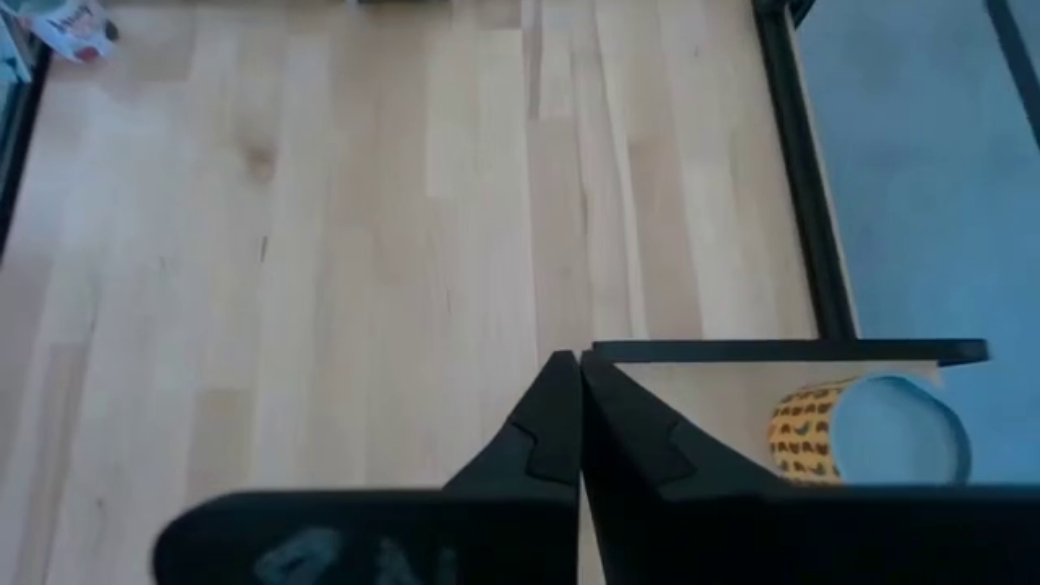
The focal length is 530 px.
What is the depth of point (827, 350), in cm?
26.3
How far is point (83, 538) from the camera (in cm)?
39.9
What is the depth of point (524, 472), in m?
0.059
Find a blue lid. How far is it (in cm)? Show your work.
Pixel: (897, 431)
Endpoints: (831, 428), (962, 428)
Apparent size = 962 - 831 = 131 px
Physical size: about 5.9 cm
Distance from the camera = focal length * physical size / apparent size = 530 * 5.9 / 131 = 23.9 cm
